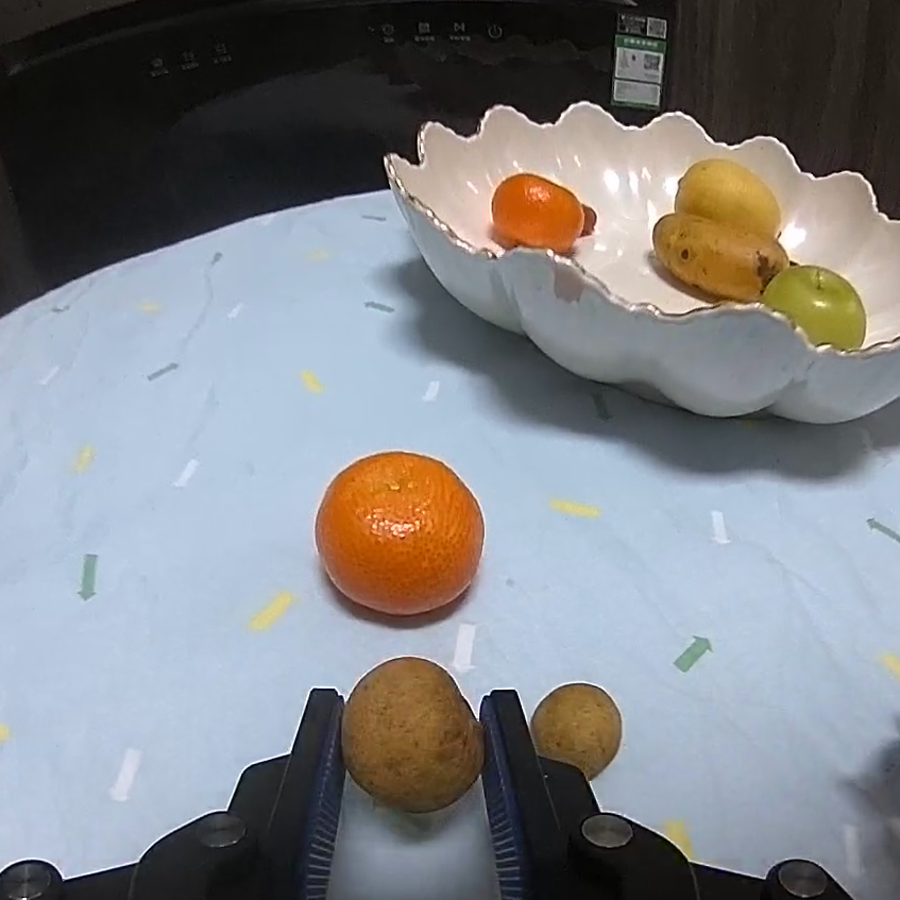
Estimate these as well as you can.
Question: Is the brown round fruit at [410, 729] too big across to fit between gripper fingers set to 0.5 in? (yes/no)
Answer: Yes

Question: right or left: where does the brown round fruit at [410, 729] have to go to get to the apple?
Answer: right

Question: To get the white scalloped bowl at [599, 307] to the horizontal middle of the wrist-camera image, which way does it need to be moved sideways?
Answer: left

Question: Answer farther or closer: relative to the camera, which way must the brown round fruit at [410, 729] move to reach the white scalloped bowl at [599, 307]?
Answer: farther

